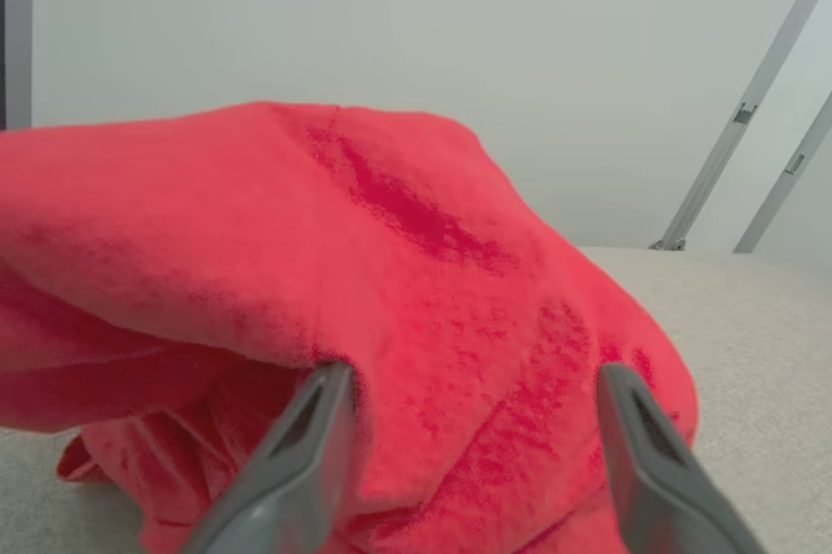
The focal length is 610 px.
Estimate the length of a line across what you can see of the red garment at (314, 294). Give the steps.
Physical span ≈ 14.0 cm
Opposite edges: (144, 524), (445, 119)
Span in pixels = √((445 - 144)² + (524 - 119)²) = 505 px
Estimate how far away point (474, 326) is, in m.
0.132
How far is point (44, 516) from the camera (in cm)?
18.8
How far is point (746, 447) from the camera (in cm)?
34.2
